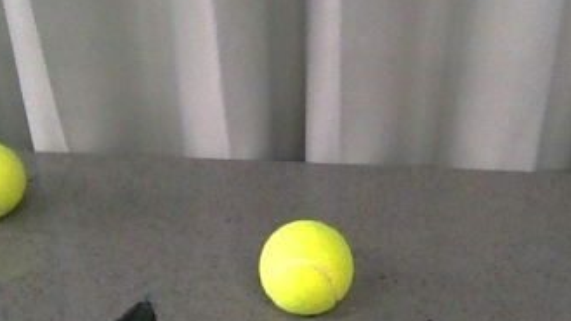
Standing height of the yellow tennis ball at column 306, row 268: 6.7 cm.
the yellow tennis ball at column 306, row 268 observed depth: 47.1 cm.
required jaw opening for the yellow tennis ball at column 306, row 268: 6.6 cm.
